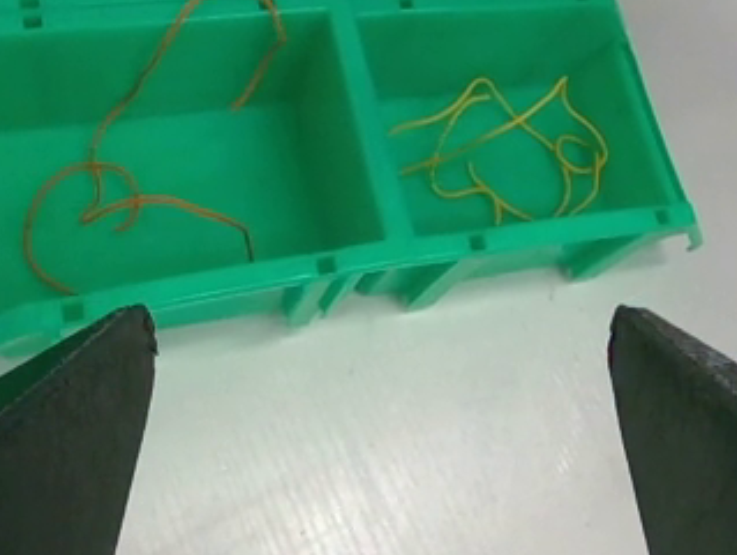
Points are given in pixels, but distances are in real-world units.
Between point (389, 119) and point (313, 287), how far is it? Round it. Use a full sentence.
The segment joining point (313, 287) and point (389, 119) has a length of 14 centimetres.
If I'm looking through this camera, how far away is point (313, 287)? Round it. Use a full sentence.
From the viewpoint of this photo, point (313, 287) is 34 centimetres away.
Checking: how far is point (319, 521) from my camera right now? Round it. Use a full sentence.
The scene depth at point (319, 521) is 38 centimetres.
